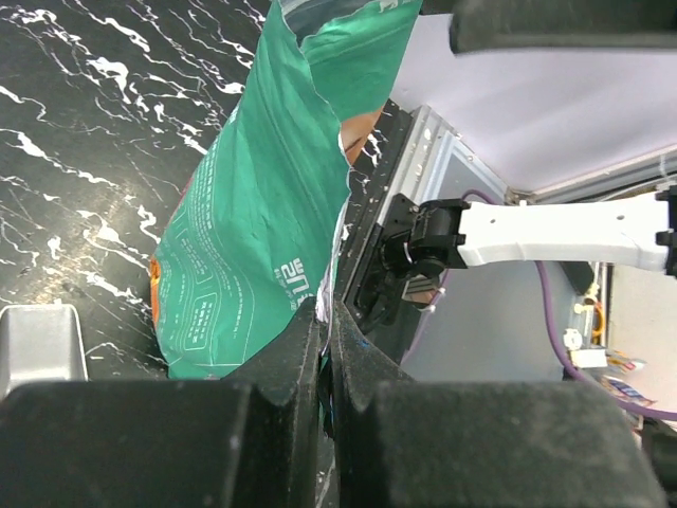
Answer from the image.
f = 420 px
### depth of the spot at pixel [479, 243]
Close to 47.1 cm.

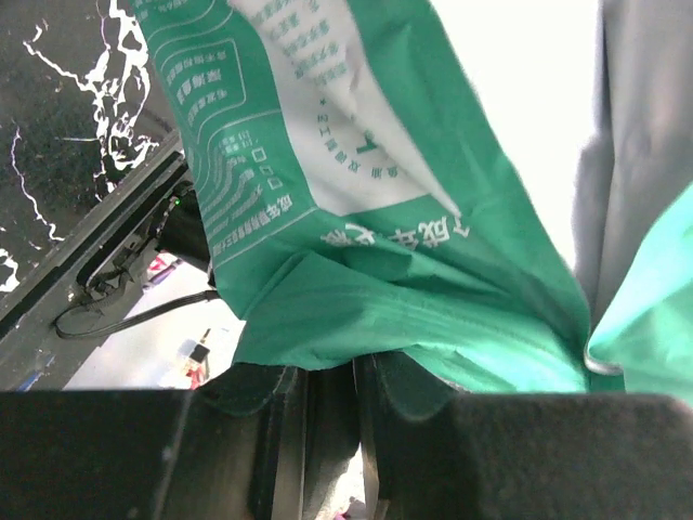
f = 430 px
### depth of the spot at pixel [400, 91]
Close to 11.1 cm.

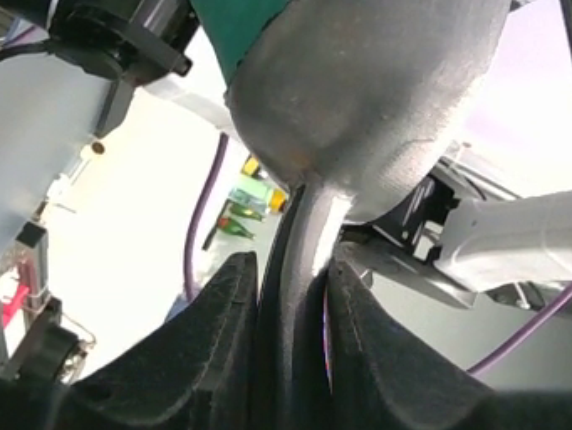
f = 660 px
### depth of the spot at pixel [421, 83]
Close to 11.5 cm.

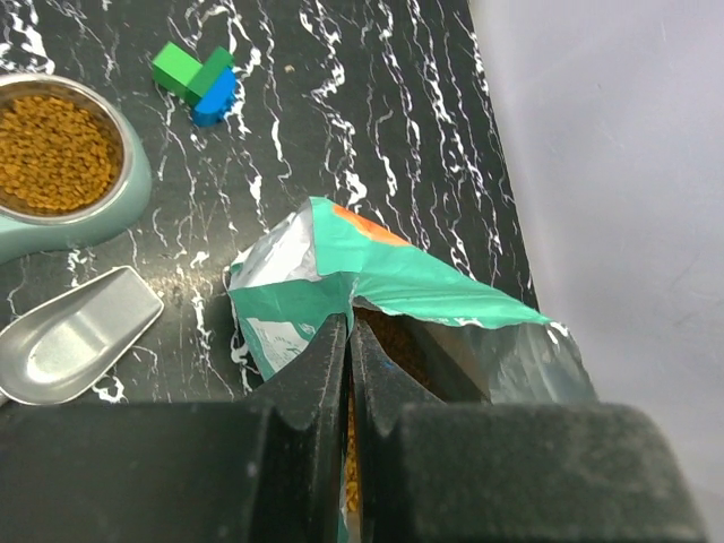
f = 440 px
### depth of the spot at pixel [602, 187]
Close to 55.8 cm.

